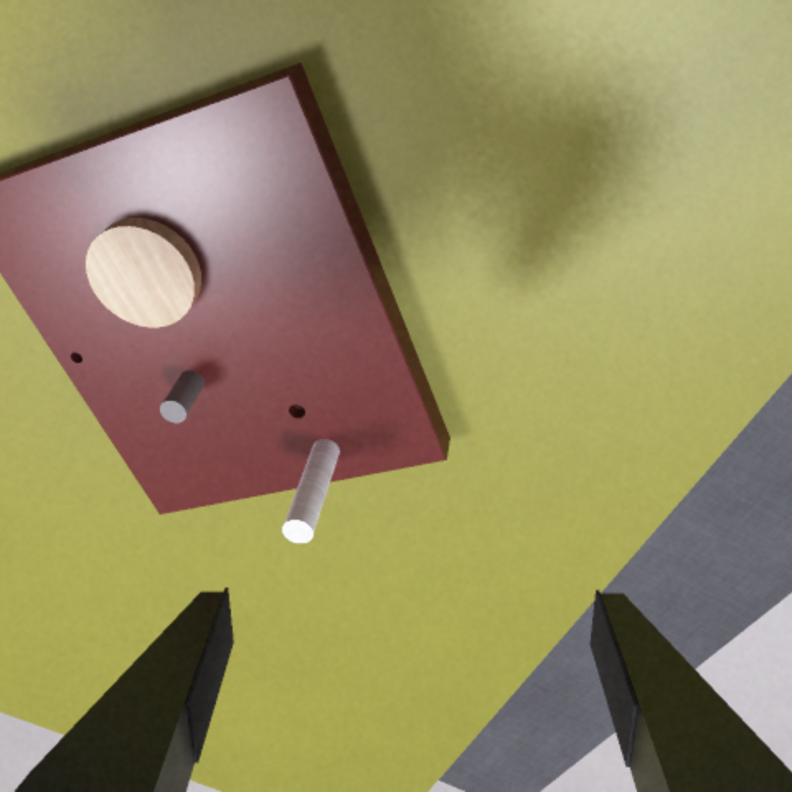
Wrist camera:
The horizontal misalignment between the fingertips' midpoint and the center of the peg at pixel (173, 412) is 0.098m.
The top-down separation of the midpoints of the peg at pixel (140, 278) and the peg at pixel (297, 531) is 0.088m.
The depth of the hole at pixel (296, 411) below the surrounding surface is 0.005m.
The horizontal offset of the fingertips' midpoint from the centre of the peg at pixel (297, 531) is 0.072m.
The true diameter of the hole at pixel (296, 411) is 0.006m.
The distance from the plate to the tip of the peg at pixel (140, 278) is 0.007m.
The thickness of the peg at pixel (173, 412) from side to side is 0.009m.
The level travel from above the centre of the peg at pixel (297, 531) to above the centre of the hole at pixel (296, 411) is 0.019m.
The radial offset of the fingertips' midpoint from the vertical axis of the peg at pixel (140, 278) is 0.103m.
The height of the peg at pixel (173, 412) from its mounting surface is 0.019m.
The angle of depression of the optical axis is 54°.
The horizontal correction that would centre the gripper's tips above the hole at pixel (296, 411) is 0.068m.
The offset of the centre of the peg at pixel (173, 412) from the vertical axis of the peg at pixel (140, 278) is 0.044m.
